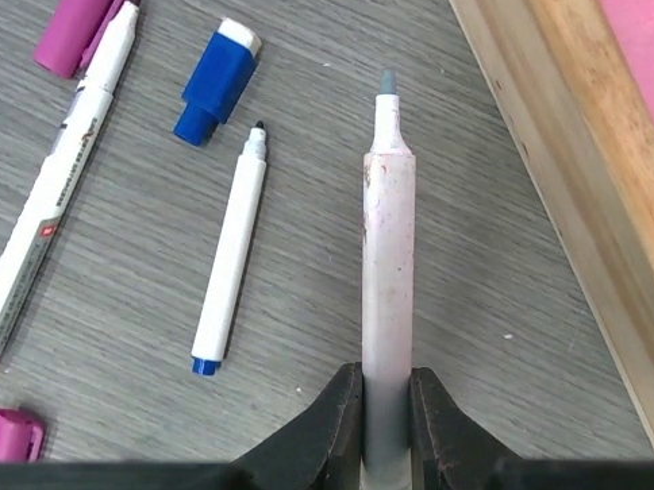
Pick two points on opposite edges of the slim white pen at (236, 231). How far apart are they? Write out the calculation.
True span ≈ 8.4 cm
Endpoints: (202, 375), (263, 124)
Span in the image = √((263 - 202)² + (375 - 124)²) = 258 px
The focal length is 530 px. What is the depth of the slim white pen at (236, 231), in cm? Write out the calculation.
Distance from the camera = focal length · true span / span in the image = 530 · 8.4 / 258 = 17.3 cm
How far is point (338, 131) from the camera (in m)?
0.179
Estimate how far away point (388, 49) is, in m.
0.180
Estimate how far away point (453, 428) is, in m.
0.096
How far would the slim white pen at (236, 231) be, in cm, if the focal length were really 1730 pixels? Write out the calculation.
Distance from the camera = focal length · true span / span in the image = 1730 · 8.4 / 258 = 56.3 cm
